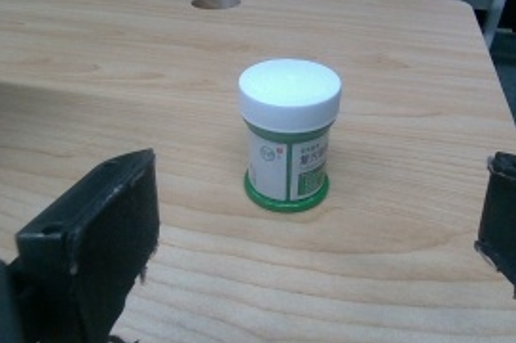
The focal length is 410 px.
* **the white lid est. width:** 37 mm
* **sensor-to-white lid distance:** 158 mm
